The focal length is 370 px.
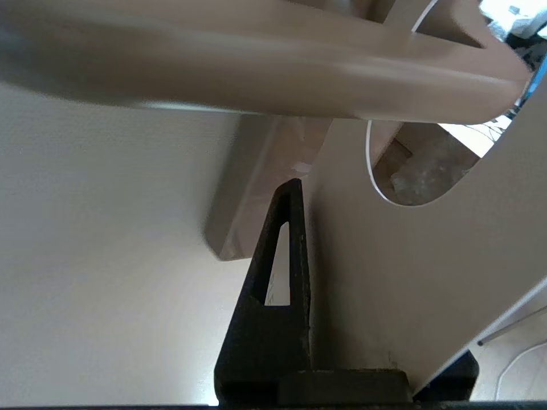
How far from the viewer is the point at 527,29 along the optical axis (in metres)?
1.027

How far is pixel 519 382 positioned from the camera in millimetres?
1348

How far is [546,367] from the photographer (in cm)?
144.2

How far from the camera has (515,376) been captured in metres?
1.365

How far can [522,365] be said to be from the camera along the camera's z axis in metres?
1.403
